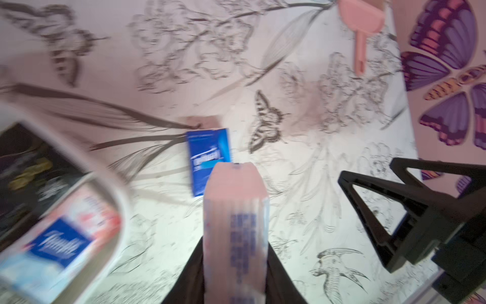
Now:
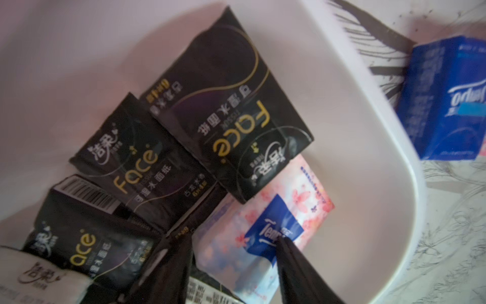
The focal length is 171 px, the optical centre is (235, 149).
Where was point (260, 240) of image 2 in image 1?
moved
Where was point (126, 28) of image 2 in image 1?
out of view
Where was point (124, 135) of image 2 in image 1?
out of view
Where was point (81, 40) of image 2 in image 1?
out of view
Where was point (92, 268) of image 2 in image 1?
out of view
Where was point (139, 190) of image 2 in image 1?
out of view
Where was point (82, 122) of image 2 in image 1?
out of view
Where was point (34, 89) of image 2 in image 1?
out of view
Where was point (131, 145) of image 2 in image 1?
out of view
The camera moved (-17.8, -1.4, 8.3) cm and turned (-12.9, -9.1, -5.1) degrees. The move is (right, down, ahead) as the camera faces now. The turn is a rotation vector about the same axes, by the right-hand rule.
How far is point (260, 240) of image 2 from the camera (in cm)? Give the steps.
Match in image 1: it moved, so can't triangulate
Depth by eye ≈ 8.3 cm
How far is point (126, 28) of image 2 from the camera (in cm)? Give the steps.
Match in image 1: out of view, so can't triangulate
Depth by eye ≈ 9.4 cm
